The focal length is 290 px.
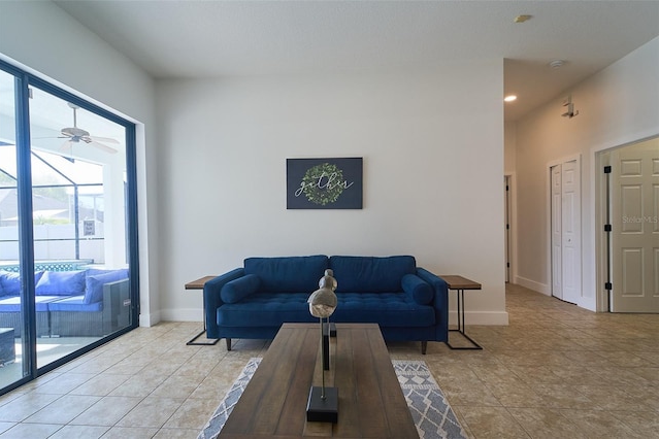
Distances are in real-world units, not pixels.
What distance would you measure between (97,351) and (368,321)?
8.46 feet

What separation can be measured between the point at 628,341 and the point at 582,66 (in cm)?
311

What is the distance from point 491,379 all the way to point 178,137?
4.08 m

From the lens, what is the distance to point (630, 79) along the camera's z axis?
3.33m

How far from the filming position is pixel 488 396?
78.9 inches

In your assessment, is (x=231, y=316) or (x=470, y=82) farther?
(x=470, y=82)

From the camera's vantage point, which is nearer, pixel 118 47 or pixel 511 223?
pixel 118 47

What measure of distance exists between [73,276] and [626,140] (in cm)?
598

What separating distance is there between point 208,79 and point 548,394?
4.49 meters

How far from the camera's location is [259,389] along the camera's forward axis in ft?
4.40

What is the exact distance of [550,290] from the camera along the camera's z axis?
458cm

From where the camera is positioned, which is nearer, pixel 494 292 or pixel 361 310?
pixel 361 310

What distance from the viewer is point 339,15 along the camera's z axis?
259 cm

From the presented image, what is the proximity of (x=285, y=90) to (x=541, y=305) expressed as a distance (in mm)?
4489

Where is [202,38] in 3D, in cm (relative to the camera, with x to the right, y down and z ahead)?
(-124, -177, 287)

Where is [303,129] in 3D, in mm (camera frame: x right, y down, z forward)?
(-312, -1092, 3544)

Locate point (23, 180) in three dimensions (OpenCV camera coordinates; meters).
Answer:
(-2.37, -0.30, 2.26)

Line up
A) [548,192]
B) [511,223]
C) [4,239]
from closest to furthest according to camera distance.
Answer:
[4,239]
[548,192]
[511,223]

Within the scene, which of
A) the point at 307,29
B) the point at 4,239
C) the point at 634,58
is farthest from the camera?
the point at 634,58

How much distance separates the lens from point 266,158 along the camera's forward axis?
357 cm

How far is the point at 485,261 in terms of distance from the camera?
340 centimetres

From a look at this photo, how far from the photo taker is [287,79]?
11.7 ft

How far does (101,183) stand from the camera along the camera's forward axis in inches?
120
